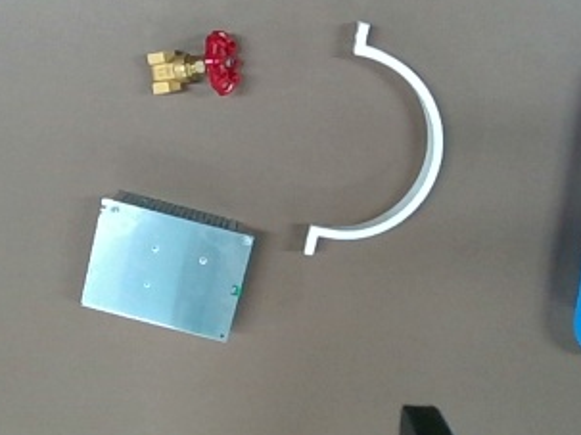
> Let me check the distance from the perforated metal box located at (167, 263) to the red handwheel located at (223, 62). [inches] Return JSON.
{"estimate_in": 6.9}
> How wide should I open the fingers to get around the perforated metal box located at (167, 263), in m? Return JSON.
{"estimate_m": 0.130}
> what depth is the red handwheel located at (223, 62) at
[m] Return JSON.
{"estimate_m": 0.586}
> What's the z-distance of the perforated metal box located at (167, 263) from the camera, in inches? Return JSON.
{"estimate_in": 24.6}
